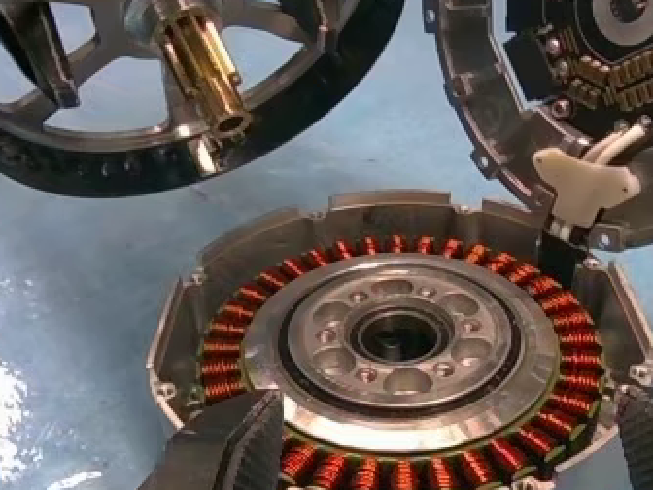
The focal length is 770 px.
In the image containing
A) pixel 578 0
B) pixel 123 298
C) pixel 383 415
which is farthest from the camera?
pixel 123 298

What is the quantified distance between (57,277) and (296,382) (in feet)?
0.375

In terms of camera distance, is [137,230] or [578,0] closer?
[578,0]

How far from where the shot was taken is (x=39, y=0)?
0.143 m

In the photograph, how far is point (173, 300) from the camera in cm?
15.4

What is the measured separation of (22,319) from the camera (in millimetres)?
212

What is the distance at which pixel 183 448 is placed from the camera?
0.079 m

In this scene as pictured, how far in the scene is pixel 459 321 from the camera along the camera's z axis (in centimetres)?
15.0

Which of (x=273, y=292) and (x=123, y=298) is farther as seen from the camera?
(x=123, y=298)

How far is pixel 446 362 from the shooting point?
0.141 m

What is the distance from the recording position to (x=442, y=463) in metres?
0.122

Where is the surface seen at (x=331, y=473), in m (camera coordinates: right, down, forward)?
(0.001, 0.037, 0.123)

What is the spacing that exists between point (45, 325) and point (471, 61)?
129 mm

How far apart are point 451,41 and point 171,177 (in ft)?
0.232

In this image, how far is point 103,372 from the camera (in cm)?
19.4

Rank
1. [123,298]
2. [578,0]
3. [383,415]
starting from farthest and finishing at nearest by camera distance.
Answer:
[123,298]
[578,0]
[383,415]

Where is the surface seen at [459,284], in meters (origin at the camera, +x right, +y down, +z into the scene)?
(0.028, 0.008, 0.160)

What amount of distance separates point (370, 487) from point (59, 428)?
9.1 centimetres

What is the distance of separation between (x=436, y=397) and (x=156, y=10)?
8.6 cm

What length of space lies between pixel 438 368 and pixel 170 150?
3.13 inches

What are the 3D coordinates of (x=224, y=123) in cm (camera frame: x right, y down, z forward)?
(-1.9, -2.2, 14.8)

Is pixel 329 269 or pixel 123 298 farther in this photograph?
pixel 123 298

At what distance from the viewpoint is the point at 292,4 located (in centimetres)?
17.2
